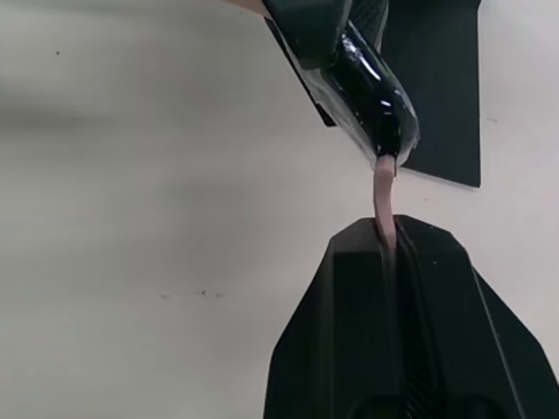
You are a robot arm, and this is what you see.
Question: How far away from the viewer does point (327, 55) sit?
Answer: Around 0.080 m.

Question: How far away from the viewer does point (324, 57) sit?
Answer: Around 0.080 m.

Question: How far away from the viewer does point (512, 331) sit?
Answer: Around 0.067 m.

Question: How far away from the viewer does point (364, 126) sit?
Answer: Around 0.083 m.

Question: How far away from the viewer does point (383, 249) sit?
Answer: Around 0.081 m.

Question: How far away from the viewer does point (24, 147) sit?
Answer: Around 0.150 m.

